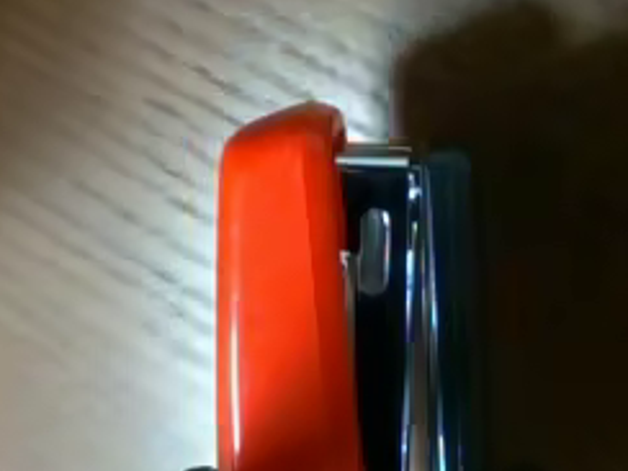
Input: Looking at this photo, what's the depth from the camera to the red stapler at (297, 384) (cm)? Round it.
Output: About 7 cm.
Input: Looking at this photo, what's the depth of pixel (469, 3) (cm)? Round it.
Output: About 9 cm.
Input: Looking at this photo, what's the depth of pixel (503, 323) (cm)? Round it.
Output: About 11 cm.
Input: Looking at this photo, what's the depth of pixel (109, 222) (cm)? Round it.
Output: About 13 cm.
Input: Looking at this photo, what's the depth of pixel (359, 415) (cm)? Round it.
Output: About 7 cm.
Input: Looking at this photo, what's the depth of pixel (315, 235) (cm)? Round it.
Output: About 7 cm.
